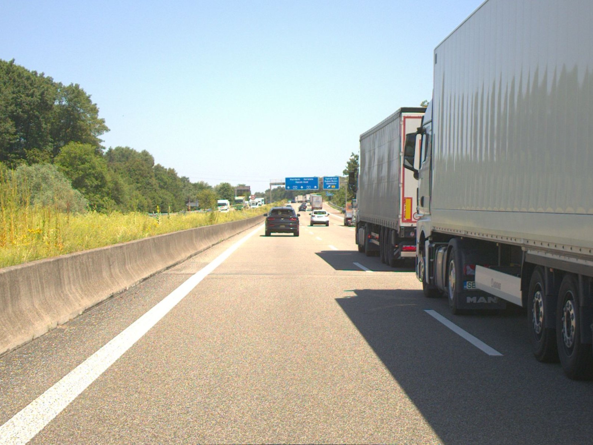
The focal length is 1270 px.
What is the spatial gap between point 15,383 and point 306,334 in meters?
5.09

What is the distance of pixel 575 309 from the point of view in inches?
446

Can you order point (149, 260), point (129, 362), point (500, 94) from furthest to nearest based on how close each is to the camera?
point (149, 260) → point (500, 94) → point (129, 362)

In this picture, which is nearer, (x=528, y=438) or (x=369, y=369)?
(x=528, y=438)

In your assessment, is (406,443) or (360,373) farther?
(360,373)

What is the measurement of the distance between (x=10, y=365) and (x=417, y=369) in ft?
12.8

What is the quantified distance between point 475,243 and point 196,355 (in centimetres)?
541

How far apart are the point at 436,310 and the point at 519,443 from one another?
10.7 meters

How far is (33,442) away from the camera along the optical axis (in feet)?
27.1

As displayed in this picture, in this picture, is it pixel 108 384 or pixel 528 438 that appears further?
pixel 108 384

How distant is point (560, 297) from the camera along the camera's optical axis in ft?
39.6

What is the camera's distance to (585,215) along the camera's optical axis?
35.2 feet

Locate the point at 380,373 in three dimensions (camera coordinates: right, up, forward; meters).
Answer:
(0.78, -1.39, 11.79)

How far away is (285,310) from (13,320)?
5.94m

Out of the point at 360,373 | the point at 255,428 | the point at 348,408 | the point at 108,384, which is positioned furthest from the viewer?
the point at 360,373

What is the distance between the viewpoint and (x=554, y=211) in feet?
39.2

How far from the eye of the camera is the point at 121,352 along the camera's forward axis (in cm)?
1341

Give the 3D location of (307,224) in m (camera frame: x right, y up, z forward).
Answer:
(0.61, -0.10, 72.28)

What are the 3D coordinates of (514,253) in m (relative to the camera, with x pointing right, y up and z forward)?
(2.84, -0.40, 16.55)

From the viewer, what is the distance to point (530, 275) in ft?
47.7

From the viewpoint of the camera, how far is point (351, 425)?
29.4 feet

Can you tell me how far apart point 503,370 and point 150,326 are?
5646 mm

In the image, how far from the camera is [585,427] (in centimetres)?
898
